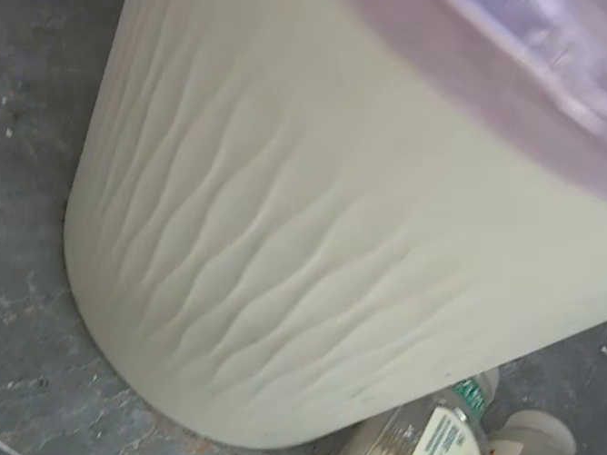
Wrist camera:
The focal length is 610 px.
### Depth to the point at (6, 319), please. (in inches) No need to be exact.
Roughly 11 in.

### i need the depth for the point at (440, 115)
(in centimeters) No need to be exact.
Roughly 15 cm.

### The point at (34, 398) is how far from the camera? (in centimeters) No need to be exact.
Roughly 28 cm.

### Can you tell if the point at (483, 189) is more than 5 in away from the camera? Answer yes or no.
Yes.

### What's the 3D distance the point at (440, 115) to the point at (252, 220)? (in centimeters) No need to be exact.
Roughly 7 cm.

